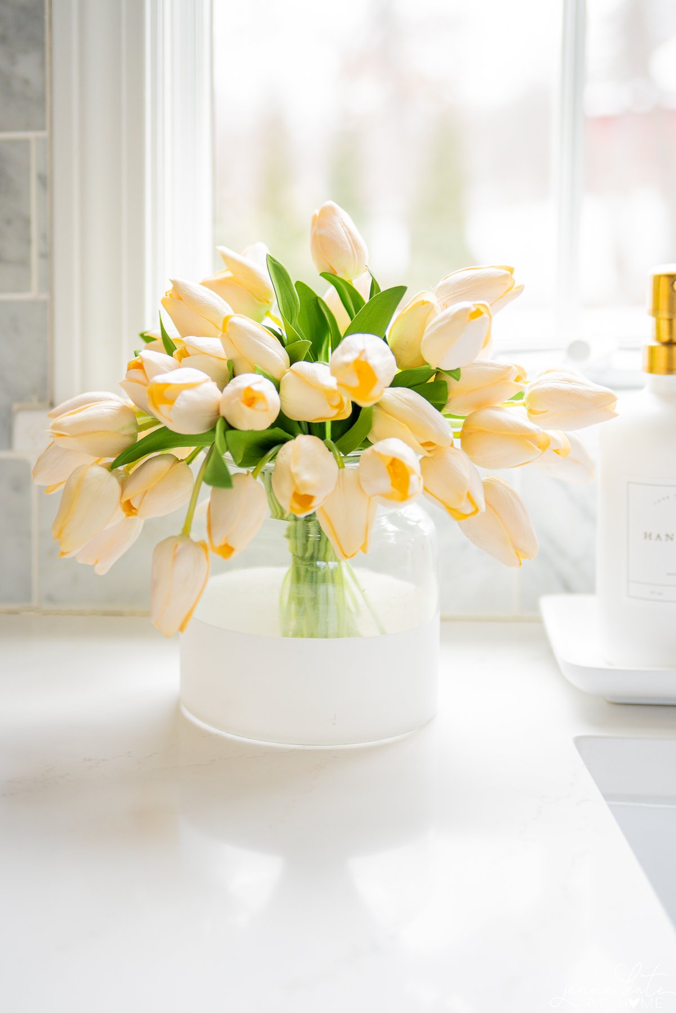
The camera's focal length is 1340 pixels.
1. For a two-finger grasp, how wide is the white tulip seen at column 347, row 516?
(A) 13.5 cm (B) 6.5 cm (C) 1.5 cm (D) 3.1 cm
D
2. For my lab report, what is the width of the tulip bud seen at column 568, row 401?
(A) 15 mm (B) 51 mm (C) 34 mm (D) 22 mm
C
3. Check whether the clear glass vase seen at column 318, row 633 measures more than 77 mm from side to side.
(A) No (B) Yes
B
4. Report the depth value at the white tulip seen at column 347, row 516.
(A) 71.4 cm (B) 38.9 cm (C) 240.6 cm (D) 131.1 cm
A
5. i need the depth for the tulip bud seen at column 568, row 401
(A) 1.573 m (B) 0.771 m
B
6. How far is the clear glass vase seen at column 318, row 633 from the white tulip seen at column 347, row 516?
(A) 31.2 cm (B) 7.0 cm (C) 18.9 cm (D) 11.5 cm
D
